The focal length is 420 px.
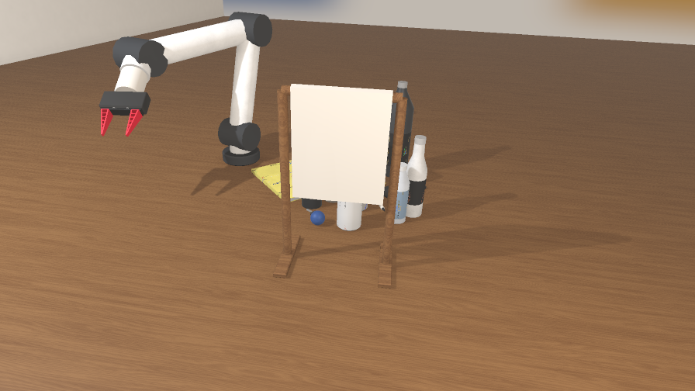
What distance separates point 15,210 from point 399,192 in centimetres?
104.4

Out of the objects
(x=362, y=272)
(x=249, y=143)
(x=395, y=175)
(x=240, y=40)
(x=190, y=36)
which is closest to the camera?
(x=395, y=175)

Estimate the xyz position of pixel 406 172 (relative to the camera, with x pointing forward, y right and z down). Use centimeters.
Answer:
(115.6, 16.2, -6.2)

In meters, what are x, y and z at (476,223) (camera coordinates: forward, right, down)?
(1.187, 0.362, 0.079)

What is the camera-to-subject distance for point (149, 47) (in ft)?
3.802

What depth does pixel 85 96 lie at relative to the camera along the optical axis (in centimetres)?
211.5

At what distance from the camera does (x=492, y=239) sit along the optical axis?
112.0 cm

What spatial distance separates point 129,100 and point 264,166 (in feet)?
1.526

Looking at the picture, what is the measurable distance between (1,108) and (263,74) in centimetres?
134.0

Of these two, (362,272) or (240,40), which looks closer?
(362,272)

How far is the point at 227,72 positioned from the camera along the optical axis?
2.702m

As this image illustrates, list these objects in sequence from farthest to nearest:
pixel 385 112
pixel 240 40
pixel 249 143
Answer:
pixel 249 143
pixel 240 40
pixel 385 112

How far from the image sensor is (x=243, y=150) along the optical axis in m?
1.462

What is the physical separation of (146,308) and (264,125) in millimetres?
1129

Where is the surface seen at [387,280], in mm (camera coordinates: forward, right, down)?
(936, 88, 188)

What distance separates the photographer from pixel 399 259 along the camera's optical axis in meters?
1.026

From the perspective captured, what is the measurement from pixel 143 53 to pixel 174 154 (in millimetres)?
450

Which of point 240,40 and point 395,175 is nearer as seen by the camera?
point 395,175

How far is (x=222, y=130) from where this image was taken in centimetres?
144.1

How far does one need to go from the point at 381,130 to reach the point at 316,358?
1.448 feet

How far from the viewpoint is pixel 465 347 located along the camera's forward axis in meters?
0.793

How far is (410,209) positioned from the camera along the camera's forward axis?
119.0 centimetres
